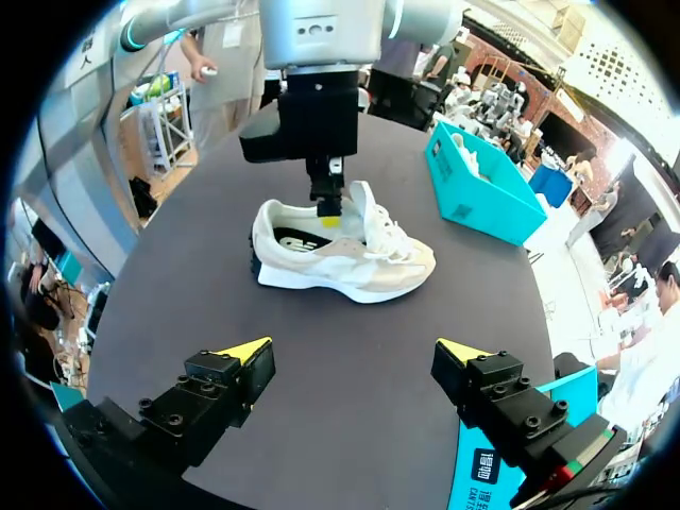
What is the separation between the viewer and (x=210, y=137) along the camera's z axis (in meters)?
0.765

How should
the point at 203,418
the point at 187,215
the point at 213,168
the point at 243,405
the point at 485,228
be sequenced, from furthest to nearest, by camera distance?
the point at 485,228
the point at 213,168
the point at 187,215
the point at 243,405
the point at 203,418

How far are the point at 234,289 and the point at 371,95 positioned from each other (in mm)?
1951

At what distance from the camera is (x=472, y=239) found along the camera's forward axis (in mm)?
498

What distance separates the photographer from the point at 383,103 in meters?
1.526

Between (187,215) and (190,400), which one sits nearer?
(190,400)

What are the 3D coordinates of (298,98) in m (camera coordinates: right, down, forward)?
(-0.044, -0.127, 0.136)

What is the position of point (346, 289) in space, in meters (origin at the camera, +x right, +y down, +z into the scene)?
(-0.011, 0.040, 0.321)

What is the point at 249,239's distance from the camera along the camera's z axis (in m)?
0.357

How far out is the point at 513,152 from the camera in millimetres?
3510

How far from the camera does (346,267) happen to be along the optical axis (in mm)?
288

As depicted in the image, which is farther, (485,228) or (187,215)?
(485,228)

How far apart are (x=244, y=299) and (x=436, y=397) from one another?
326mm

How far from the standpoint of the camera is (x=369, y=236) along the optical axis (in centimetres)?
26.3

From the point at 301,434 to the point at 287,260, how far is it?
0.229m

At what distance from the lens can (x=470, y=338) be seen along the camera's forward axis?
34.8 cm

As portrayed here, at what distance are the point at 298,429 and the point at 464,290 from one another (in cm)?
37.9
